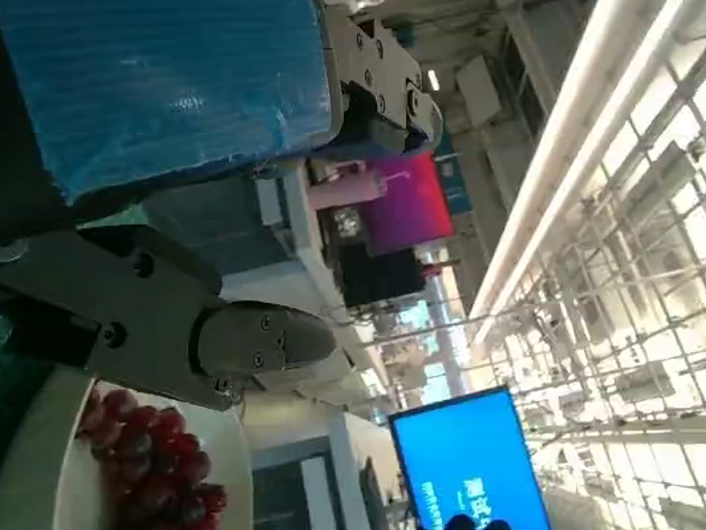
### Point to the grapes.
(157, 480)

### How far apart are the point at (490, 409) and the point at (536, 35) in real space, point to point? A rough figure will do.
Approximately 11 ft.

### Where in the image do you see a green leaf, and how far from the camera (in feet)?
I can't find the green leaf in this picture.

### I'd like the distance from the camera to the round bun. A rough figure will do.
There isn't a round bun in this view.

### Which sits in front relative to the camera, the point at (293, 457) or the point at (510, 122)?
It's the point at (293, 457).

